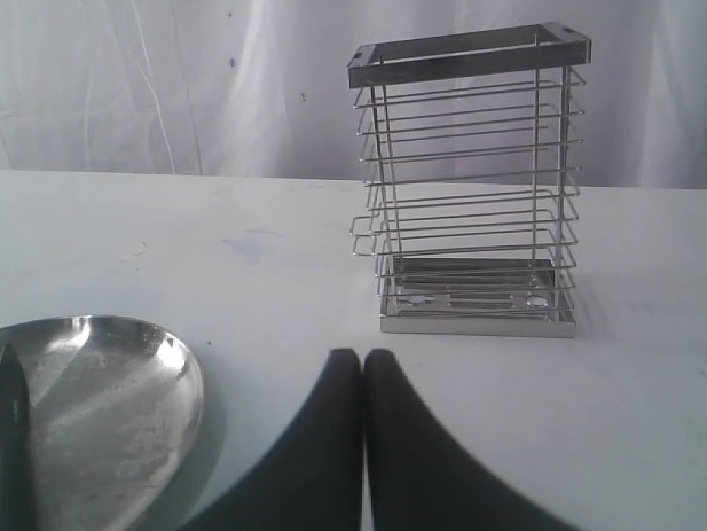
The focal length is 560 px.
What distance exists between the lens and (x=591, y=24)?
647mm

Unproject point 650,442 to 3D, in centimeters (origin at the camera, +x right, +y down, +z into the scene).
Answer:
(18.0, 10.7, 35.3)

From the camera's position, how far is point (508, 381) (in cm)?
40.6

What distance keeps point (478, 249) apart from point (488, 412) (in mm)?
213

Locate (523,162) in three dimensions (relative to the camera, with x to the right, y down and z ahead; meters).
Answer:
(0.223, -0.136, 0.740)

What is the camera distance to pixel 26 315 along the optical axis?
0.51 metres

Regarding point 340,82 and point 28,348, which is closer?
point 28,348

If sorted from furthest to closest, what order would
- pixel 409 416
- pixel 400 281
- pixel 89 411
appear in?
pixel 400 281 > pixel 89 411 > pixel 409 416

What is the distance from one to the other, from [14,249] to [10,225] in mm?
79

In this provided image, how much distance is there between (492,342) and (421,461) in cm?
38.5

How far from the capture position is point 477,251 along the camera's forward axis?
55.7 cm

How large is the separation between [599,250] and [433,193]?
8.96 inches

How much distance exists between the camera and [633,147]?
705 mm

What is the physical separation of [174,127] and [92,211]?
0.711 feet

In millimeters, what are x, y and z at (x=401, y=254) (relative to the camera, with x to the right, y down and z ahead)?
(45, -11, 524)

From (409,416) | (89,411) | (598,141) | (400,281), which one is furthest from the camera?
(598,141)

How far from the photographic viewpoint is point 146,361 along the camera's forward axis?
43.4cm

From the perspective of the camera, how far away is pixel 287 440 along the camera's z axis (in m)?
0.08

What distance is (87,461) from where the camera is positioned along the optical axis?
0.35 m

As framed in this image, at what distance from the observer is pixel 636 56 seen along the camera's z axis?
65.2cm

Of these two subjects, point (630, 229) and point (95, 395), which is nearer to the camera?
point (95, 395)

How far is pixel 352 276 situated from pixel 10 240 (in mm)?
411
